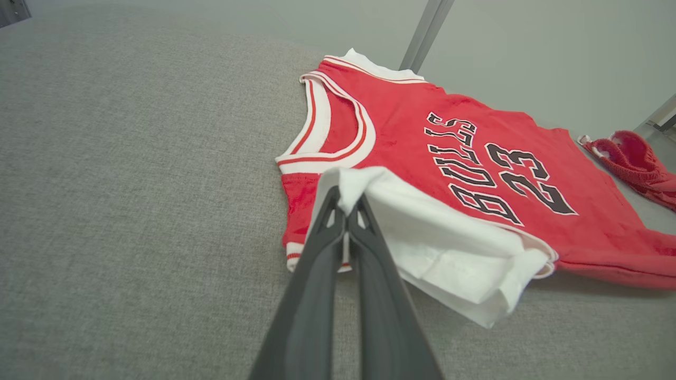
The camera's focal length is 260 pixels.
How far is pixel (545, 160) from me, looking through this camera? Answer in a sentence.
In this image, the depth of pixel (545, 160) is roughly 30.3 cm.
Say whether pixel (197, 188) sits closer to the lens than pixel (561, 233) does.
yes
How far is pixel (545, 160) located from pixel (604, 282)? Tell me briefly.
Straight-line distance, pixel (545, 160) to pixel (604, 282): 15.0 cm.
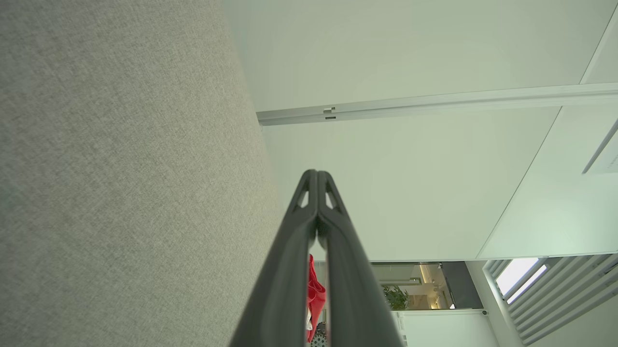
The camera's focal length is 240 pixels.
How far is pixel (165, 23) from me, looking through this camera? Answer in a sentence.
In this image, the depth of pixel (165, 23) is roughly 19.0 cm.
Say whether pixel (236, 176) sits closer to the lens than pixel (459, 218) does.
yes
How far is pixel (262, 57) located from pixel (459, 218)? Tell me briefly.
Straight-line distance, pixel (262, 57) to pixel (459, 218): 105.6 cm.
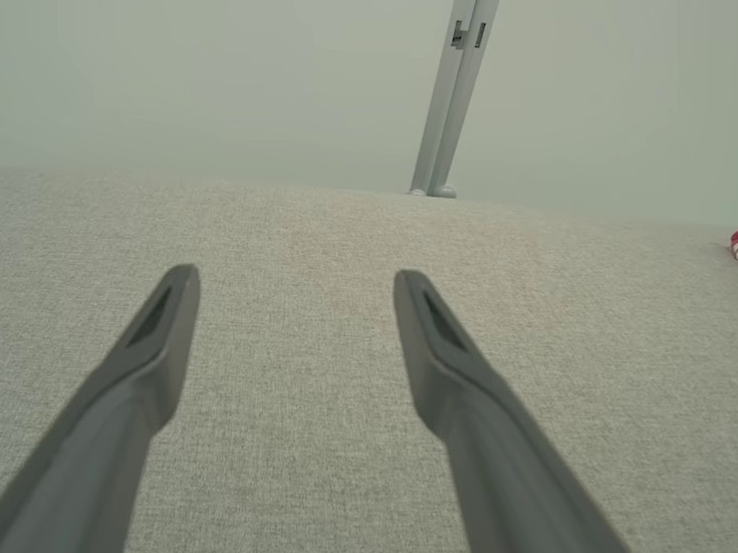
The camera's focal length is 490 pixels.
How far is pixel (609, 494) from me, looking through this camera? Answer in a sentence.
In this image, the depth of pixel (609, 494) is roughly 24.0 cm.
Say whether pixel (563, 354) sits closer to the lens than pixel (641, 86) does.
yes
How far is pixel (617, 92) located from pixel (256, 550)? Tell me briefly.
Straight-line distance, pixel (617, 92) to pixel (256, 550): 84.7 cm.
